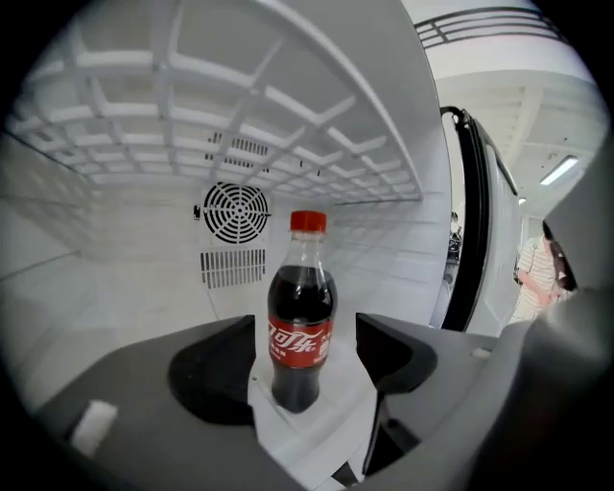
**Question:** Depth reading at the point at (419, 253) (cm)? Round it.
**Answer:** 17 cm.

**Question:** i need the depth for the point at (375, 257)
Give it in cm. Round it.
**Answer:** 22 cm.

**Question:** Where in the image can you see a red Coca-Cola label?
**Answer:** (299, 344)

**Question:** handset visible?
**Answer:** No.

